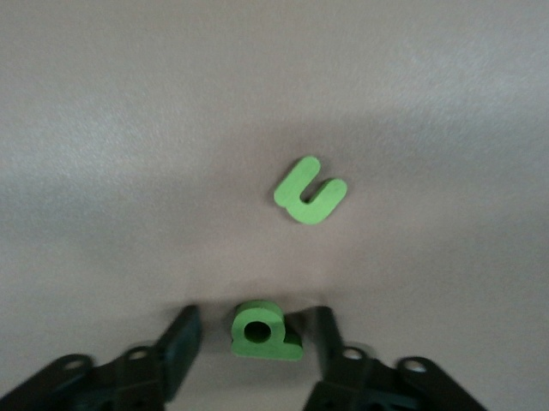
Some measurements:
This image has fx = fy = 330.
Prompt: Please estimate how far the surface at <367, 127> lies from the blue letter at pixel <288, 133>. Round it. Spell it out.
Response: not in the image

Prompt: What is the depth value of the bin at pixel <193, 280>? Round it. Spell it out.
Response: no bin in view

Prompt: Give me the range from the camera to the small green foam letter at pixel <262, 330>. Round it. Spell it out.
Response: six inches

